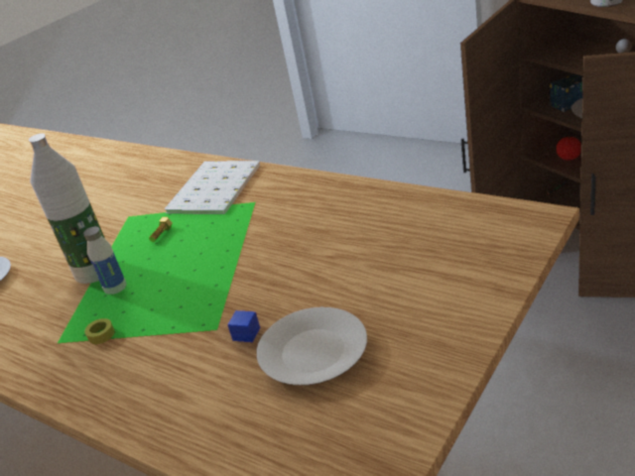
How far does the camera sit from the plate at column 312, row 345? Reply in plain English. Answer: It's 1.18 m away.
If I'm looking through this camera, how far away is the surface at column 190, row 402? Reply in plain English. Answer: It's 1.13 m away.
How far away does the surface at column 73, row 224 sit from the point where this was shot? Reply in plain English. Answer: Roughly 1.39 m from the viewpoint.
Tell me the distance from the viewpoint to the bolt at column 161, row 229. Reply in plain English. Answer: I'd say 1.56 m.
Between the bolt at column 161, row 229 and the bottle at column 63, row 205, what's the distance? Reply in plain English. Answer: Just about 0.25 m.
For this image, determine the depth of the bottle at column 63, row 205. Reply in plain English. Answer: I'd say 1.37 m.
